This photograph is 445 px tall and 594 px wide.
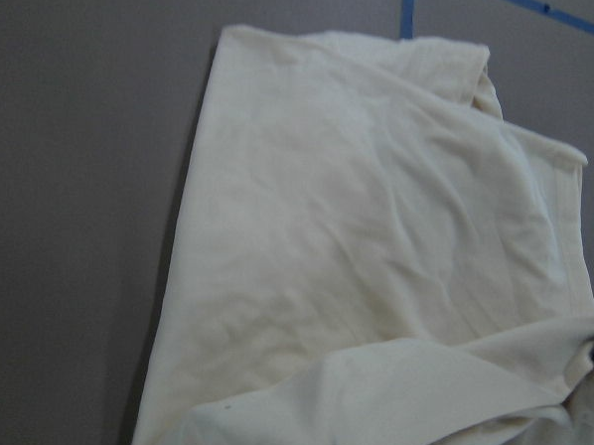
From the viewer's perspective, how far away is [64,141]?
9.29 inches

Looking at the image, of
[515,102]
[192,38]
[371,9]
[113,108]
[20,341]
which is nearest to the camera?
[20,341]

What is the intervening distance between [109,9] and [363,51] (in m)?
0.153

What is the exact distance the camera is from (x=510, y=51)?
353 millimetres

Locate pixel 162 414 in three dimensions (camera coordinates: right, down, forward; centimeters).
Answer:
(-6.7, 9.6, 22.9)

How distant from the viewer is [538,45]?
365mm

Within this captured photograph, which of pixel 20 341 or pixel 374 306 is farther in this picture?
pixel 374 306

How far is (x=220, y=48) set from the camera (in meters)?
0.271

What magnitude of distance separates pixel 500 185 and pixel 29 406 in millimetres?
314

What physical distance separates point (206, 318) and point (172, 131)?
0.340 ft

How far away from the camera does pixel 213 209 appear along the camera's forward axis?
255mm

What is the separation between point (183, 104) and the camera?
0.853ft

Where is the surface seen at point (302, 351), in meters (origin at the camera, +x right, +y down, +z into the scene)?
(0.003, 0.073, 0.261)

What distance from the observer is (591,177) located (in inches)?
14.34

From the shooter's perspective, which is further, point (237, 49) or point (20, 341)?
point (237, 49)

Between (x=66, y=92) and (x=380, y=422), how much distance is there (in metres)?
0.220

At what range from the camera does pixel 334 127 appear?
0.285 m

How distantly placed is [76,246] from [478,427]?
20.8 cm

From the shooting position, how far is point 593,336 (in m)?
0.210

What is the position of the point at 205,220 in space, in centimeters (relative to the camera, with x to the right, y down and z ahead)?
(-5.0, -0.1, 25.2)

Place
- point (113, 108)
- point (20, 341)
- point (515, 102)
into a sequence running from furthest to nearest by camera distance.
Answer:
1. point (515, 102)
2. point (113, 108)
3. point (20, 341)

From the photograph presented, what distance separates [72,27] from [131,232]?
0.375ft

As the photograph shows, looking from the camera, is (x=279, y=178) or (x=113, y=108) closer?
(x=113, y=108)
